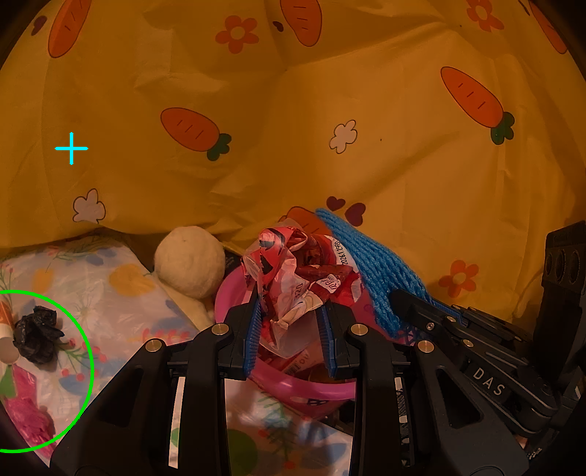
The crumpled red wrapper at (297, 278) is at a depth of 4 inches.
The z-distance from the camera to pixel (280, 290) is 4 inches.
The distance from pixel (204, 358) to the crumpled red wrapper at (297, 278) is 2 inches.
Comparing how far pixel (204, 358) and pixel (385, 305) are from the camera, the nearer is pixel (204, 358).
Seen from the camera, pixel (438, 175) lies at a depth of 13 inches.
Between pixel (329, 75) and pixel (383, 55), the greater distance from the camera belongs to pixel (329, 75).
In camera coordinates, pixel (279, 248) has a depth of 4 inches.
